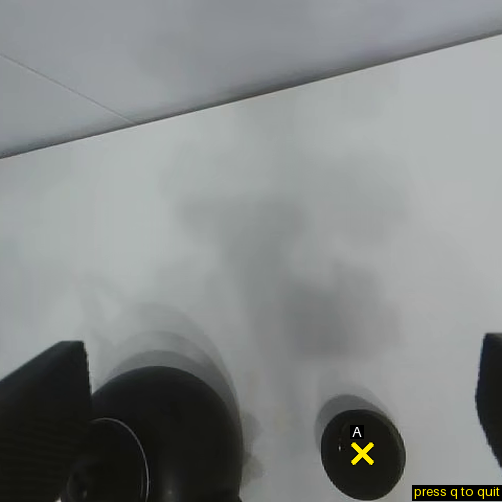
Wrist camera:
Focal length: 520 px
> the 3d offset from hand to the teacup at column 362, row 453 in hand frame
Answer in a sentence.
To bring the fingertips to the teacup at column 362, row 453, the gripper must move 6.0 cm right, 17.4 cm down and 15.6 cm forward.
